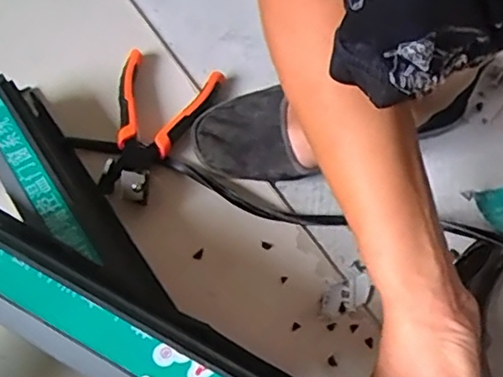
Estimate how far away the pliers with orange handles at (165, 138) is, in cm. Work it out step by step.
Edges: (140, 51), (103, 193)
Actual size ≈ 13.0 cm
Apparent size = √((140 − 103)² + (193 − 51)²) = 147 px
Focal length ≈ 600 px
Depth = focal length × actual size ÷ apparent size = 600 × 13.0 ÷ 147 = 53.1 cm
